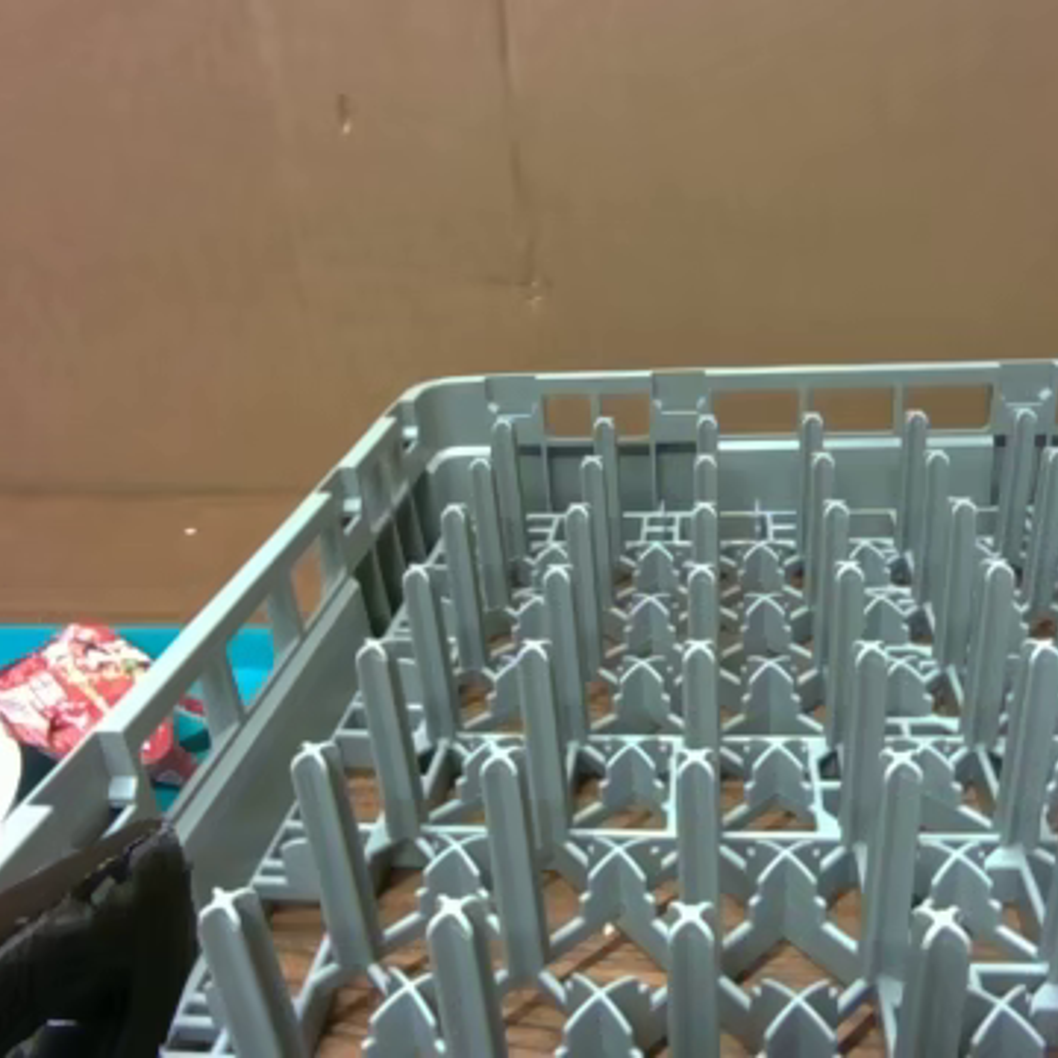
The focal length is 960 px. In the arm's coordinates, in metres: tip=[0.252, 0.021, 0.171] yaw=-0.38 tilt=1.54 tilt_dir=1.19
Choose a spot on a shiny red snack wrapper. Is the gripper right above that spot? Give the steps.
Shiny red snack wrapper: at (51, 692)
Going straight down, the gripper lands: below the picture
Offset right in the picture ≈ -0.264 m
Offset up in the picture ≈ 0.261 m
Picture right, in the arm's axes = (cos(yaw), sin(yaw)) = (cos(-0.38), sin(-0.38)) = (0.929, -0.371)
Picture up, in the arm's axes = (-sin(yaw), cos(yaw)) = (0.371, 0.929)
Move = offset right · picture right + offset up · picture up = -0.264 · (0.929, -0.371) + 0.261 · (0.371, 0.929) = (-0.148, 0.340) m
Target = tip + move = (0.252, 0.021) + (-0.148, 0.340) = (0.104, 0.361) m
Length of the move = √((-0.148)² + 0.340²) = 0.371 m
Lined up (within 0.02 m)? 0.371 ≥ 0.02, so no
